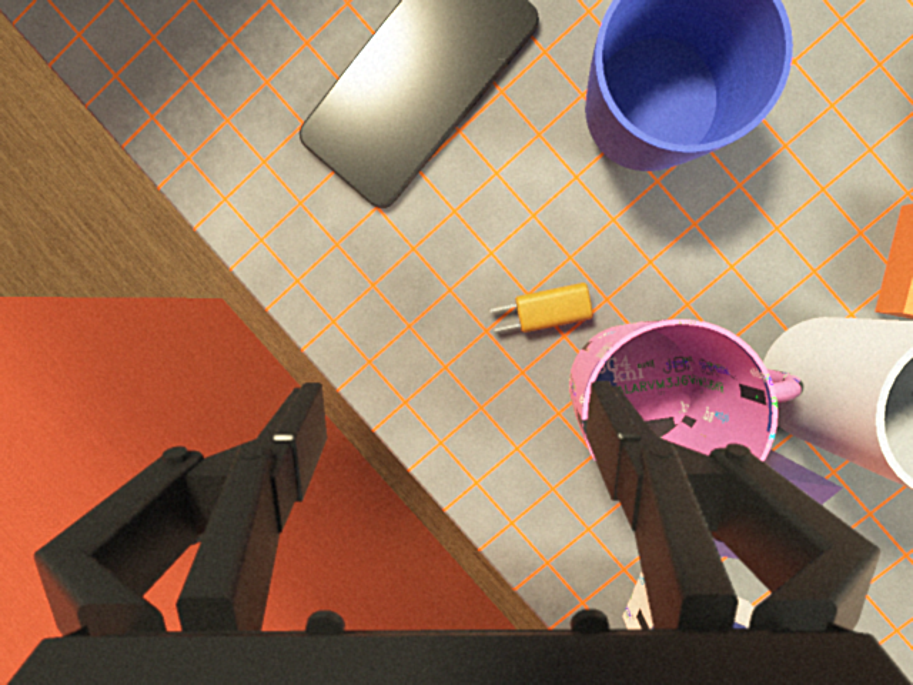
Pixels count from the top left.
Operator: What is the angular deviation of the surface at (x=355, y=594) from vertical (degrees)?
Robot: about 0 degrees
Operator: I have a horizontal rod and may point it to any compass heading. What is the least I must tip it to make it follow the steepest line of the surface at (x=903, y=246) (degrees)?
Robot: about 90 degrees
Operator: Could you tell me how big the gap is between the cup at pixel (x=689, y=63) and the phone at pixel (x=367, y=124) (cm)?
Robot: about 4.5 centimetres
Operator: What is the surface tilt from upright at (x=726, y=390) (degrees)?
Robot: about 4 degrees
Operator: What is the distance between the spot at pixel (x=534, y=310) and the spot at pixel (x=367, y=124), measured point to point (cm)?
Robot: about 15.9 centimetres
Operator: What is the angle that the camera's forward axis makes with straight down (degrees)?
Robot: about 5 degrees
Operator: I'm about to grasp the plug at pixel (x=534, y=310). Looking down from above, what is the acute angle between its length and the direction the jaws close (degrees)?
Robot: about 11 degrees
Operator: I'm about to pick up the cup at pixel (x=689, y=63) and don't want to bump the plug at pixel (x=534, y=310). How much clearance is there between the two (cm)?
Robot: about 7.6 centimetres
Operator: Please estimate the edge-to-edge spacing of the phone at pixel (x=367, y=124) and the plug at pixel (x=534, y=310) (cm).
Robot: about 9.3 centimetres
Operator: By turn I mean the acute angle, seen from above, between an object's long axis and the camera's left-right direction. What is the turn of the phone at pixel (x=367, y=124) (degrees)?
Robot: about 49 degrees
